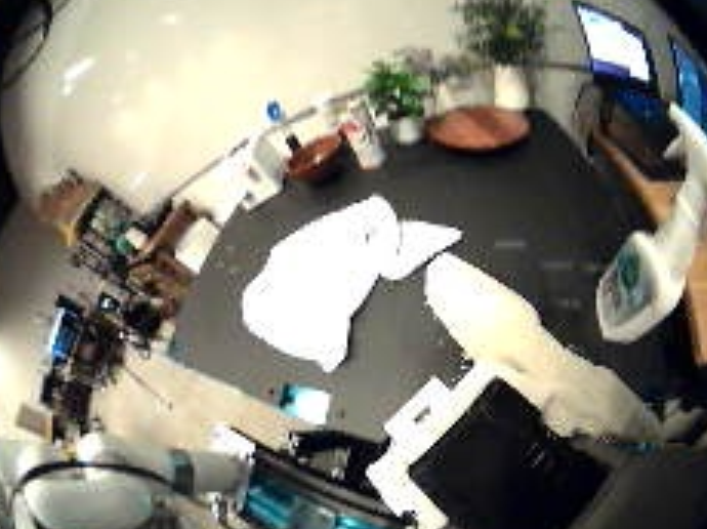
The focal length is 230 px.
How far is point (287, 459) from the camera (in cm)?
39.2
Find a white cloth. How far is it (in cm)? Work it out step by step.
Pixel: (318, 275)
Endpoints: (271, 342), (394, 212)
Span in the image = √((394 − 271)² + (342 − 212)²) = 179 px
True span ≈ 32.6 cm
Distance = focal length × true span ÷ span in the image = 230 × 32.6 ÷ 179 = 41.9 cm
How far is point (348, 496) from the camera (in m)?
0.312
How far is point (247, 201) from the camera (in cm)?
75.4
